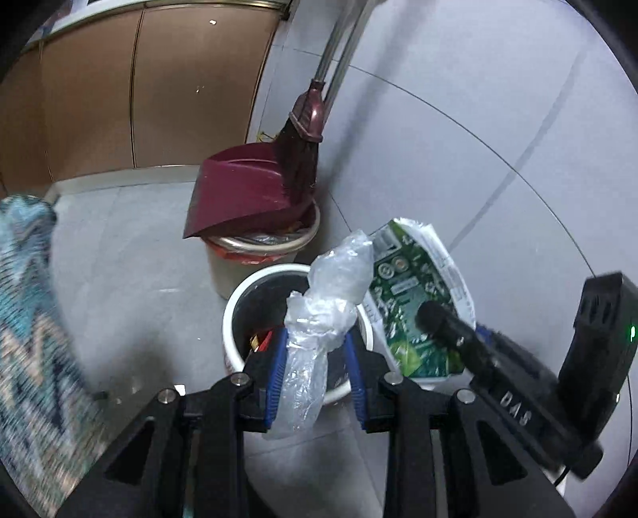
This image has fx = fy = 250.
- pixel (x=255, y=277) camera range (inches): 16
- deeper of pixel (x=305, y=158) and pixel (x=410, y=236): pixel (x=305, y=158)
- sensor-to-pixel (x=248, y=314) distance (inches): 17
